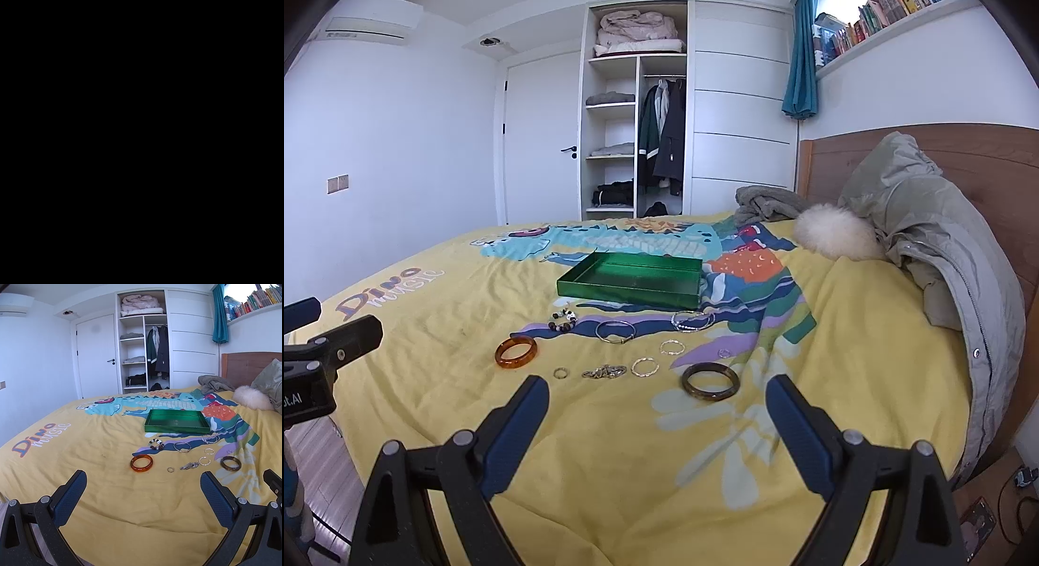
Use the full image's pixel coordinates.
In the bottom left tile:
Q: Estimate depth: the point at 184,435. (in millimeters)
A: Approx. 566 mm.
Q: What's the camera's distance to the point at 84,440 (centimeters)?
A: Approx. 57.1 cm.
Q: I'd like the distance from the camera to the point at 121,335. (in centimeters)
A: Approx. 166.9 cm.
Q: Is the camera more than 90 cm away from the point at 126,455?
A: Nope.
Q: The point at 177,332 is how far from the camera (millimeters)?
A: Approx. 1472 mm.
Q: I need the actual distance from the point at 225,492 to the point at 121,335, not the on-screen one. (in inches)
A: Approx. 84.5 in.
